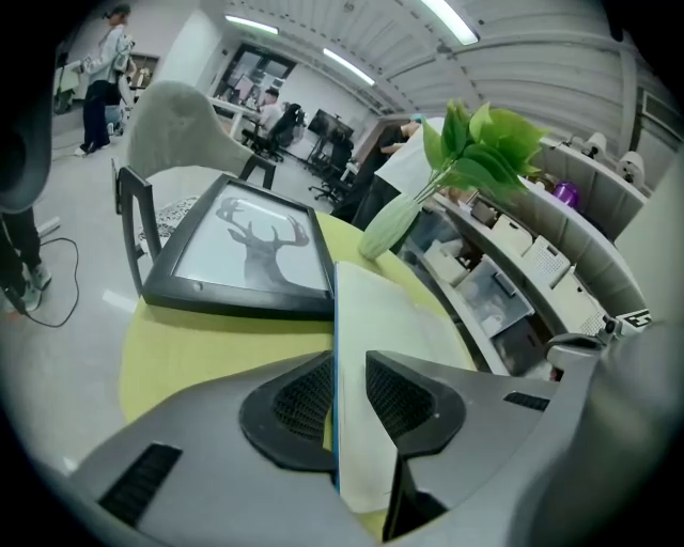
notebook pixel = (369, 311)
